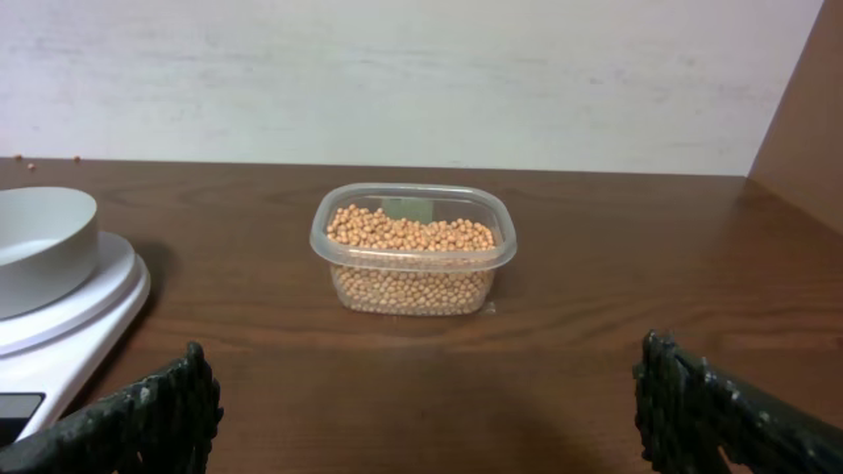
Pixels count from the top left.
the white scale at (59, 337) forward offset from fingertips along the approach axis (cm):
15.5
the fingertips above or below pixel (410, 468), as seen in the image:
above
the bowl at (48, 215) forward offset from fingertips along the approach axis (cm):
23.6
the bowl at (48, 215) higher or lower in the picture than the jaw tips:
higher
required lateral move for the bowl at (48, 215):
left
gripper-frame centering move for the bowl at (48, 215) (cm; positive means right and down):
[-29.3, 5.3]
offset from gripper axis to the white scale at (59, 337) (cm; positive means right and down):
[-23.9, 10.9]
